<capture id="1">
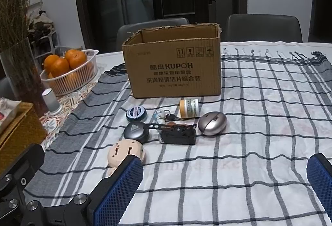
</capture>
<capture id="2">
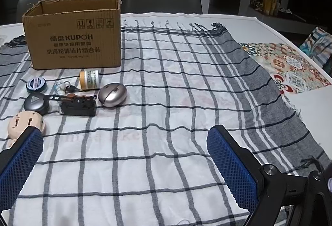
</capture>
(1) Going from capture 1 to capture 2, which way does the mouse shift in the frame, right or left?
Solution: left
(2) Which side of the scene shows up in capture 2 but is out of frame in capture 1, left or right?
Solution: right
